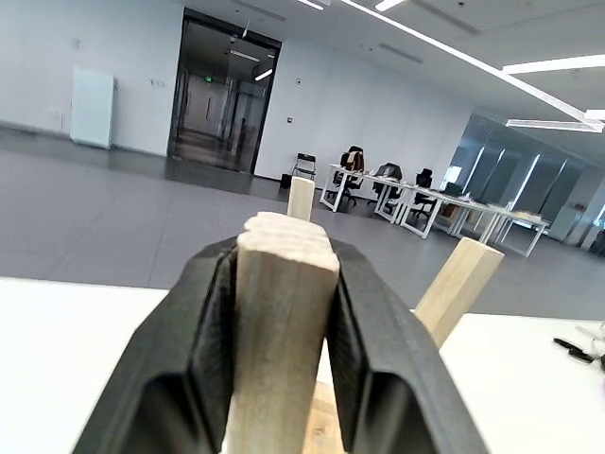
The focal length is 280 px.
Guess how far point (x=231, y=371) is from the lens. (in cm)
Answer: 7.3 centimetres
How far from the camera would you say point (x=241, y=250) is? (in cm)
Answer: 6.6 centimetres
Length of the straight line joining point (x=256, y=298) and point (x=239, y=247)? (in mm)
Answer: 13 millimetres
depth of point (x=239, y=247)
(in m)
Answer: 0.067 metres
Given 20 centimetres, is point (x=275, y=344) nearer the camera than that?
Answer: yep
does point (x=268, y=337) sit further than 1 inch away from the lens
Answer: yep
